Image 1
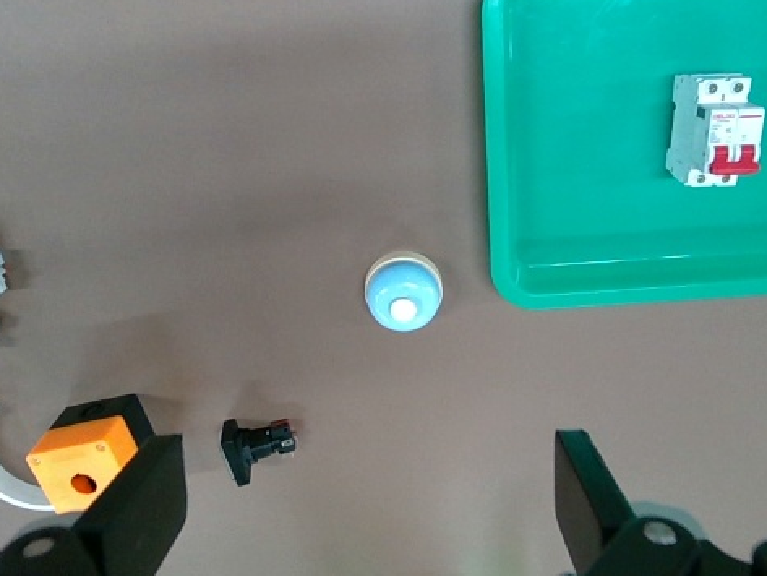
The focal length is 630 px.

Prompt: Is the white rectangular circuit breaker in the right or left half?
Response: Right

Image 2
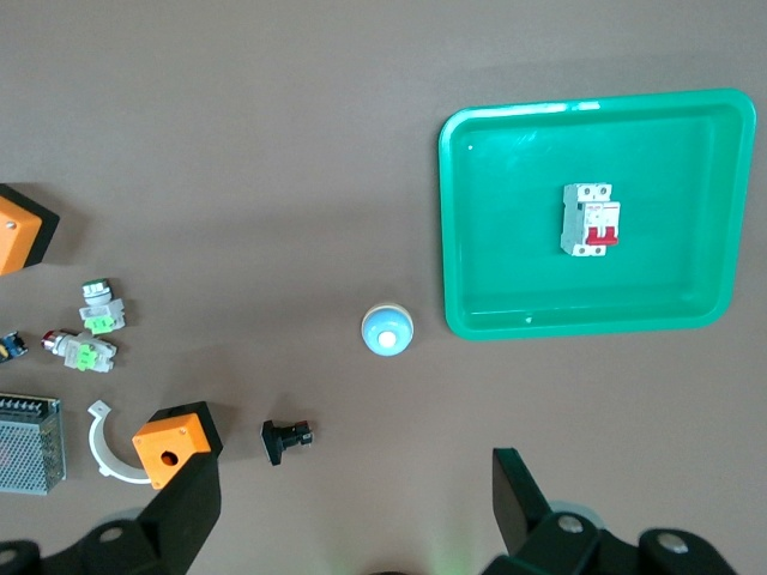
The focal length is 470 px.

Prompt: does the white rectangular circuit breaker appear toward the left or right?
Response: Right

